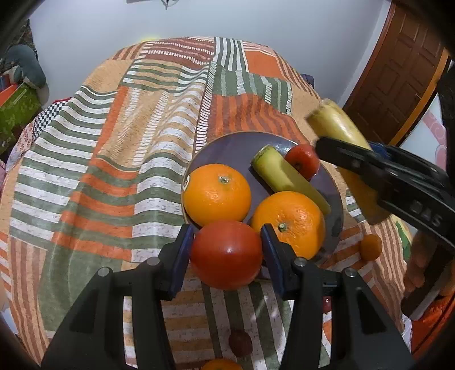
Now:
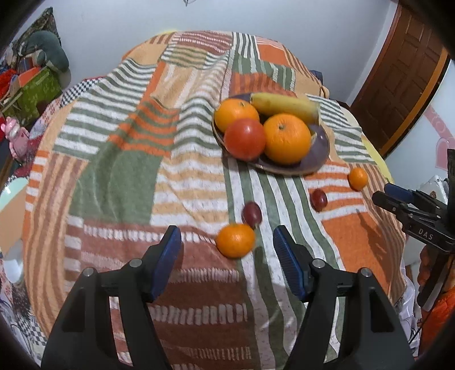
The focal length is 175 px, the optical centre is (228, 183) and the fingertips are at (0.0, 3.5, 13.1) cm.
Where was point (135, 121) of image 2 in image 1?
[80, 204]
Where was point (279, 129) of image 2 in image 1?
[280, 230]
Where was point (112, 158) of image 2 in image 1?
[64, 265]
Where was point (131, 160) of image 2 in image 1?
[84, 270]
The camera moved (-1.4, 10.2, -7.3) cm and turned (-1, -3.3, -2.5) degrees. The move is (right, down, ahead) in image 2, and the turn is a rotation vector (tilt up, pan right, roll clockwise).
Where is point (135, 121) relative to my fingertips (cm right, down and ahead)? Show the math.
In image 1: (80, 204)
Lens distortion: too large to triangulate
Depth by eye ≈ 21.6 cm
Right of the camera ≈ -13.4 cm
Down from the camera ≈ -8.9 cm
From the fingertips = (right, down, depth) - fingertips = (-13.4, -8.9, 21.6) - (0.0, 3.5, 13.1) = (-13.4, -12.4, 8.5) cm
Between the fingers? no
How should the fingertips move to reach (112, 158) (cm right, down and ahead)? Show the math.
In image 1: (64, 265)
Lens distortion: too large to triangulate
Depth by eye ≈ 18.0 cm
Right of the camera ≈ -14.3 cm
Down from the camera ≈ -3.0 cm
From the fingertips = (right, down, depth) - fingertips = (-14.3, -3.0, 18.0) - (0.0, 3.5, 13.1) = (-14.3, -6.5, 4.9) cm
Between the fingers? no
